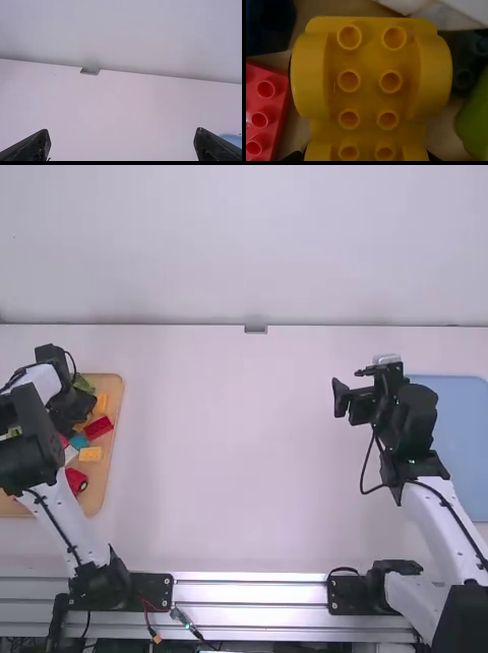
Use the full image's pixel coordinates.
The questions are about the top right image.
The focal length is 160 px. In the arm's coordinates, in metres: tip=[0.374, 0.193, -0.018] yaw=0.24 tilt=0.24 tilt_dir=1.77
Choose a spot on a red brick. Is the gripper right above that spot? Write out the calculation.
Red brick: pixel (254, 120)
Where the gripper would land: (359, 159)
Offset right in the picture ≈ -0.053 m
Offset up in the picture ≈ 0.027 m
Picture right, in the arm's axes = (cos(yaw), sin(yaw)) = (cos(0.24), sin(0.24)) = (0.971, 0.238)
Picture up, in the arm's axes = (-sin(yaw), cos(yaw)) = (-0.238, 0.971)
Move = offset right × picture right + offset up × picture up = -0.053 × (0.971, 0.238) + 0.027 × (-0.238, 0.971) = (-0.058, 0.014) m
Goal = tip + move = (0.374, 0.193) + (-0.058, 0.014) = (0.316, 0.207) m
Length of the move = √((-0.058)² + 0.014²) = 0.060 m
Lined up (within 0.02 m)? 0.060 ≥ 0.02, so no
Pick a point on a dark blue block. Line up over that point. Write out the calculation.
Dark blue block: pixel (258, 28)
Where the gripper would land: (359, 159)
Offset right in the picture ≈ -0.036 m
Offset up in the picture ≈ 0.067 m
Picture right, in the arm's axes = (cos(yaw), sin(yaw)) = (cos(0.24), sin(0.24)) = (0.971, 0.238)
Picture up, in the arm's axes = (-sin(yaw), cos(yaw)) = (-0.238, 0.971)
Move = offset right × picture right + offset up × picture up = -0.036 × (0.971, 0.238) + 0.067 × (-0.238, 0.971) = (-0.051, 0.056) m
Goal = tip + move = (0.374, 0.193) + (-0.051, 0.056) = (0.323, 0.249) m
Length of the move = √((-0.051)² + 0.056²) = 0.076 m
Already lined up (within 0.02 m)? 0.076 ≥ 0.02, so no
